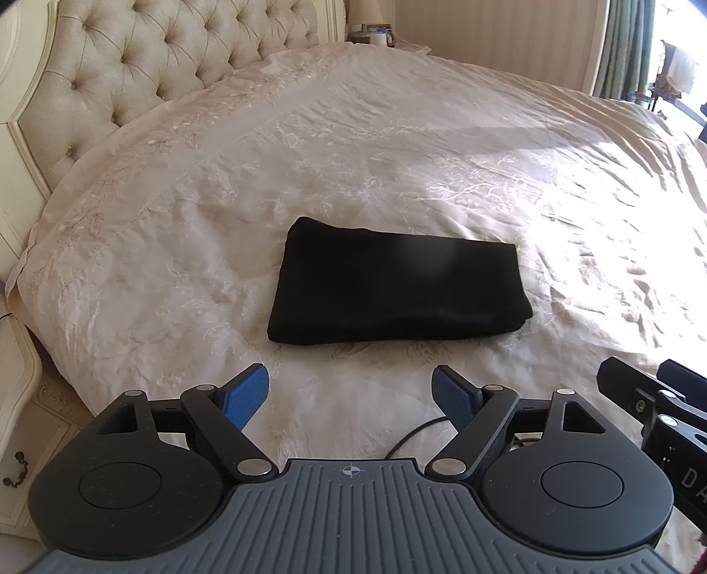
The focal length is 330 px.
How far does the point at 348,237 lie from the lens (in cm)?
50.3

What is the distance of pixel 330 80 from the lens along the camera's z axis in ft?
2.870

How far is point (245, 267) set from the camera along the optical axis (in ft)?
1.602

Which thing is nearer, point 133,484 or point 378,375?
point 133,484

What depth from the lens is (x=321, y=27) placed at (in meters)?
1.217

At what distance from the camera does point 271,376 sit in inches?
14.12

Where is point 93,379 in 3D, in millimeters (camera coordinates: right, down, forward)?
(-376, 127, 358)

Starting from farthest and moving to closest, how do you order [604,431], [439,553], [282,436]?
[282,436], [604,431], [439,553]

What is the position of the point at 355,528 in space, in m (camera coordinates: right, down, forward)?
(0.001, 0.040, 0.045)

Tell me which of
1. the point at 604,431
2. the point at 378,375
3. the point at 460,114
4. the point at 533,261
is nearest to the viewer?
the point at 604,431

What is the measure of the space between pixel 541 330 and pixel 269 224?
0.461m

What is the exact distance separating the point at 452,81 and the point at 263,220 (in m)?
0.968

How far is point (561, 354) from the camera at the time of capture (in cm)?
37.3

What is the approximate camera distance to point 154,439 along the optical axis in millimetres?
63

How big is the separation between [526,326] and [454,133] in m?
0.564

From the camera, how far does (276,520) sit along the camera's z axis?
0.046 m

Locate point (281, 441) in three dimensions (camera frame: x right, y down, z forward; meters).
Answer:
(-0.075, 0.158, 0.321)

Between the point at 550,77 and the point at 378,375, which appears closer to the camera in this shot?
the point at 378,375

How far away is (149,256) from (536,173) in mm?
811

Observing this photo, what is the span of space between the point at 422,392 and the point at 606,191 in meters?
0.711

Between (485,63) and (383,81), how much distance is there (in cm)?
136.3

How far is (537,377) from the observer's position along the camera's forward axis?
0.356 meters
